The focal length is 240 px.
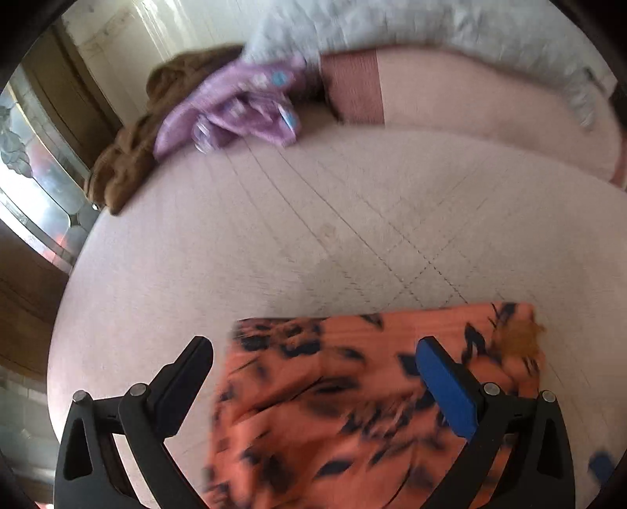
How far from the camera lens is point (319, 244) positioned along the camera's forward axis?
9.47 inches

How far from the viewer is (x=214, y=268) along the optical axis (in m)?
0.251

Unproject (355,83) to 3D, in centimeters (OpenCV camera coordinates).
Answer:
(7.1, -31.3, 31.4)

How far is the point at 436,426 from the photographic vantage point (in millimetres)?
108

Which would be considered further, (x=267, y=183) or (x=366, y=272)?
(x=267, y=183)

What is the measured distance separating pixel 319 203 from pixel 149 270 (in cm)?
24.4

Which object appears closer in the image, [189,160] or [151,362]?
[151,362]

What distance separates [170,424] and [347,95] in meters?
0.466

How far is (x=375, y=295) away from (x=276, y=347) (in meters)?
0.098

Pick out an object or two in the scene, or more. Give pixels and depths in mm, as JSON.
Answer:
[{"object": "pink pillow", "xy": [451, 98], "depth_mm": 276}, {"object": "pink quilted bed", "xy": [274, 243], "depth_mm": 251}, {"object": "purple garment", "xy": [235, 114], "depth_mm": 305}]

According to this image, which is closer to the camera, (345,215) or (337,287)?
(337,287)

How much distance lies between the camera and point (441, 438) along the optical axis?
0.101 m

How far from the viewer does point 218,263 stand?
0.253m

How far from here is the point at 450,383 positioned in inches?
2.67

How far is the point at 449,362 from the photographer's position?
0.250 feet

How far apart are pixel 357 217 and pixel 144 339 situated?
0.285 meters

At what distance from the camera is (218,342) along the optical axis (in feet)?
0.685

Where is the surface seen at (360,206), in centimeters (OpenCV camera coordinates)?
(5.1, -6.7, 25.5)
